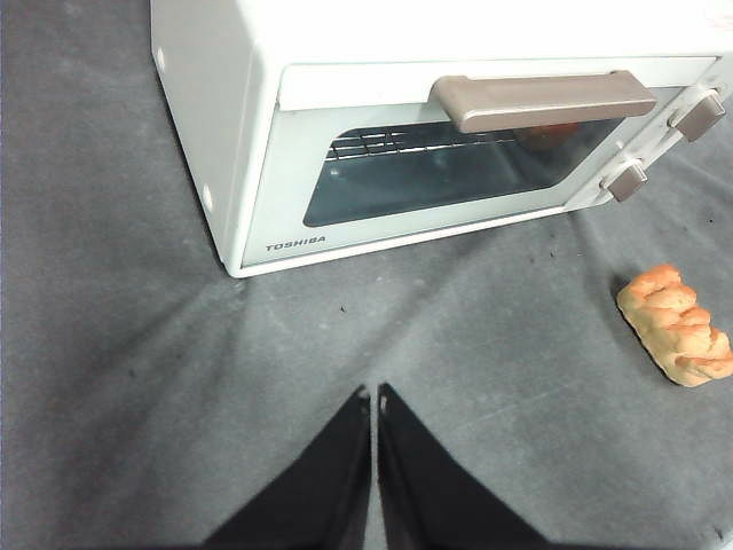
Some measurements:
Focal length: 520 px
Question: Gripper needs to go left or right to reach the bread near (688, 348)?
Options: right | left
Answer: right

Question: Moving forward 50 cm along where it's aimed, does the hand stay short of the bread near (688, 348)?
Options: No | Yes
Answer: No

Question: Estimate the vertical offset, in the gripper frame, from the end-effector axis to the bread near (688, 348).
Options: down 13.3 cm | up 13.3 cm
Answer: down 13.3 cm

